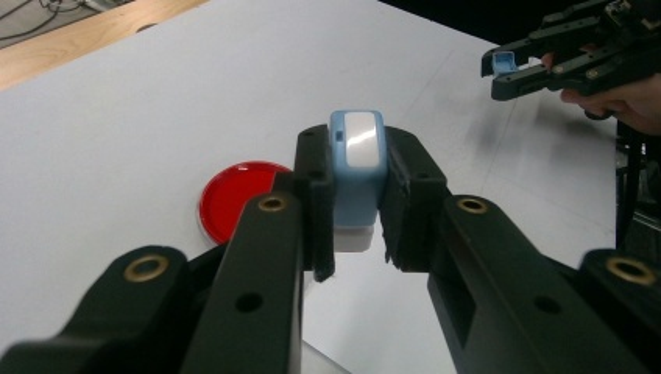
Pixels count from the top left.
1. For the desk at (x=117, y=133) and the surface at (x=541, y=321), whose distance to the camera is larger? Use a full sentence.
Between the desk at (x=117, y=133) and the surface at (x=541, y=321), the object deeper in the scene is the desk at (x=117, y=133).
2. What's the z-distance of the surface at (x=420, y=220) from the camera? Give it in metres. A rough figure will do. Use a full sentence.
In camera coordinates, the surface at (x=420, y=220) has a depth of 0.09 m.
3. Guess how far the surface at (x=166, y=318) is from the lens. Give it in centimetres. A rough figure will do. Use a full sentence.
The distance from the camera to the surface at (x=166, y=318) is 5 cm.
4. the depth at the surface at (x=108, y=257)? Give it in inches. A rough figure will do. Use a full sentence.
From where the picture was taken, the surface at (x=108, y=257) is about 8 in away.
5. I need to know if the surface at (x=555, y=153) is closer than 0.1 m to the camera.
no
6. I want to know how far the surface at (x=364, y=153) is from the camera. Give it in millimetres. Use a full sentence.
The surface at (x=364, y=153) has a depth from the camera of 99 mm.
